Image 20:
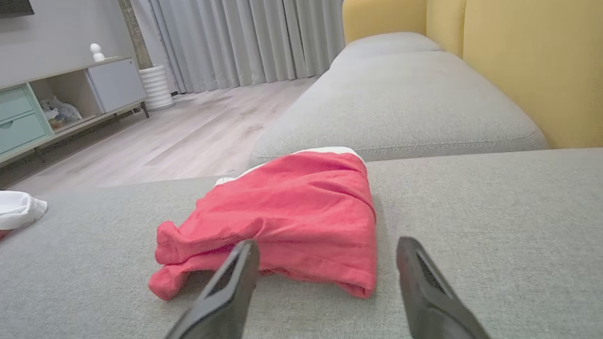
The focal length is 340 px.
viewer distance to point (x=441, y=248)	0.24 metres.
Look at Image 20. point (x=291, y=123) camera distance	0.75 metres.
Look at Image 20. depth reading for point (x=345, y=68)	1.31 metres.
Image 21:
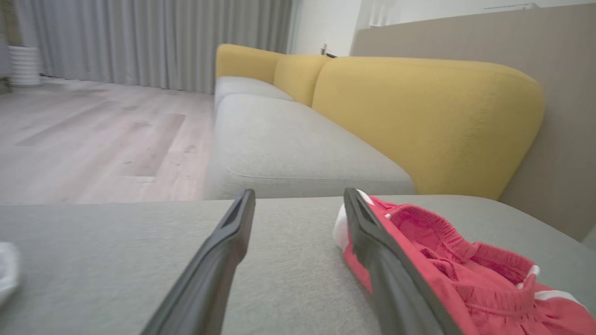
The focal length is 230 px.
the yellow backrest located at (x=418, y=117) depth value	0.73 metres.
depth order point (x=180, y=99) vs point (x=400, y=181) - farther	Point (x=180, y=99).
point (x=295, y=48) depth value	2.85 metres.
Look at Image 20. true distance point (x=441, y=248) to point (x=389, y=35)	2.37 metres.
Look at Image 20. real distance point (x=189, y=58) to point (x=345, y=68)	3.03 metres.
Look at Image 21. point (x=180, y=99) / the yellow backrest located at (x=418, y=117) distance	2.62 metres.
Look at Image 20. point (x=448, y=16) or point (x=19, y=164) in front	Point (x=448, y=16).
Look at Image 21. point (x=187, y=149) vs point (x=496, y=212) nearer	Point (x=496, y=212).
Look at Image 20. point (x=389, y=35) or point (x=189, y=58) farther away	Point (x=189, y=58).
